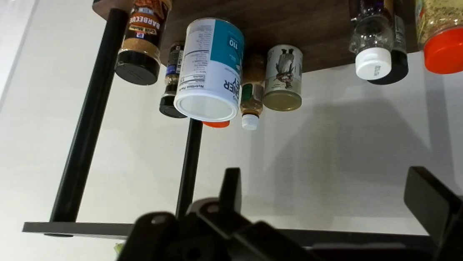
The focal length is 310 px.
Input: Ignore everything else; how wide is the container at (x=206, y=101)?
1) 0.052 m
2) 0.093 m
Output: 2)
Input: What is the longest measurement of the container at (x=206, y=101)?
1) 0.167 m
2) 0.404 m
3) 0.260 m
Output: 1)
